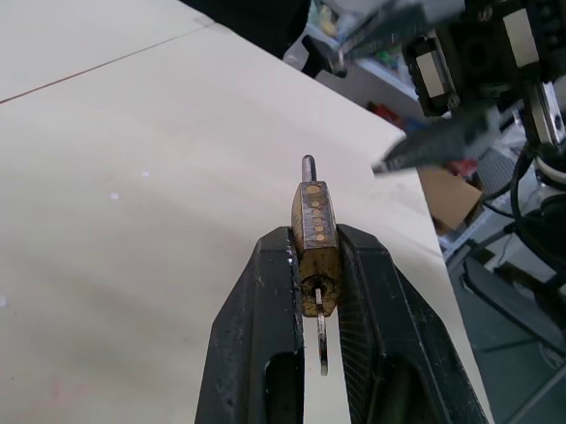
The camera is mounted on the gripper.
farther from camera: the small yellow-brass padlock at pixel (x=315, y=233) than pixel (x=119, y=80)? No.
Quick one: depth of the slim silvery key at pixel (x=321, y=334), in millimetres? Maybe 89 mm.
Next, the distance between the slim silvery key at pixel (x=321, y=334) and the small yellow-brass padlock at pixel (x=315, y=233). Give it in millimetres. About 24 mm, straight-line.
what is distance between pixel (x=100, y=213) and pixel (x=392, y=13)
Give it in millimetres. Around 175 mm.
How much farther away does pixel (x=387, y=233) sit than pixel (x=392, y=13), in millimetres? Around 240 mm, I think.
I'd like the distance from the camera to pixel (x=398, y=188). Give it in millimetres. Its depth is about 456 mm.
